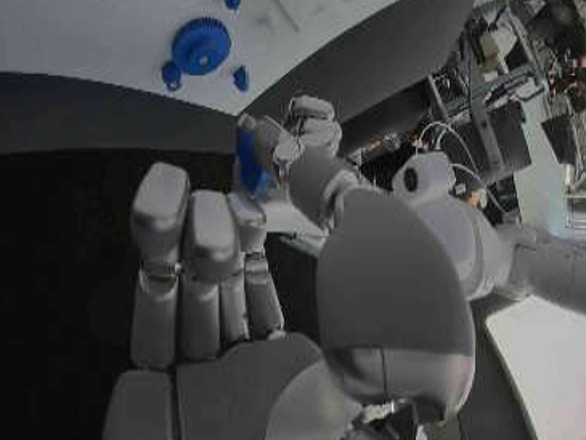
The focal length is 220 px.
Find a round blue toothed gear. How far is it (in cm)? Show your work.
Location: (199, 47)
Endpoints: (201, 18), (201, 74)
Apparent size = 74 - 18 = 56 px
Physical size ≈ 4.8 cm
Distance from the camera = focal length × physical size / apparent size = 220 × 4.8 / 56 = 18.9 cm
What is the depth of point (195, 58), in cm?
18.0
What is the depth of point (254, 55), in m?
0.244
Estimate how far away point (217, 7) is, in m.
0.160
